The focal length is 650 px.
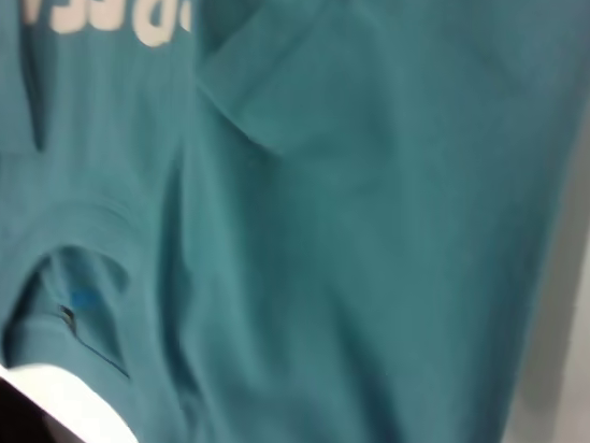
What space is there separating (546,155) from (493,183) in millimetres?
16

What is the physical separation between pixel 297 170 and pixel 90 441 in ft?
0.720

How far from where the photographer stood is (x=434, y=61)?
0.195 meters

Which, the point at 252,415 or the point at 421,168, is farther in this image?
the point at 252,415

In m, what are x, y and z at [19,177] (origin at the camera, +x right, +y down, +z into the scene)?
(-0.164, -0.026, 0.390)

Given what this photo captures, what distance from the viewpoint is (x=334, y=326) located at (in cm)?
23.5

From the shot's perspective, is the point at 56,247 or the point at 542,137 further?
the point at 56,247

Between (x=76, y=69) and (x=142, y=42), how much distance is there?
0.059m

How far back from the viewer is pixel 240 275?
0.253m

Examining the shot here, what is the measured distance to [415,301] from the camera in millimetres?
211

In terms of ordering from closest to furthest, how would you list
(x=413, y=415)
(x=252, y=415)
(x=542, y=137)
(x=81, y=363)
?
(x=542, y=137), (x=413, y=415), (x=252, y=415), (x=81, y=363)

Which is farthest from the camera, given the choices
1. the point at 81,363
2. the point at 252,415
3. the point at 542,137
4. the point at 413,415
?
the point at 81,363

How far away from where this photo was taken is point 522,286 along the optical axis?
0.196 metres

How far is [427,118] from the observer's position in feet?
0.650

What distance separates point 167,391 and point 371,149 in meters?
0.151

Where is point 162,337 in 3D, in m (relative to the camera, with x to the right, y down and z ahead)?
(-0.059, 0.051, 0.288)

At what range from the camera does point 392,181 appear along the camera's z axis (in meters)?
0.214

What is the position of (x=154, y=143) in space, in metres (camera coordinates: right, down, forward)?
(-0.064, -0.036, 0.297)

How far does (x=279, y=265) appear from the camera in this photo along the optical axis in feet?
0.805

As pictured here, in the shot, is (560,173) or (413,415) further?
(413,415)

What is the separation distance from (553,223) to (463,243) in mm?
27

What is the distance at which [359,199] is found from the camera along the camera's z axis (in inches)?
8.84

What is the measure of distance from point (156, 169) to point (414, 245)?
0.137m
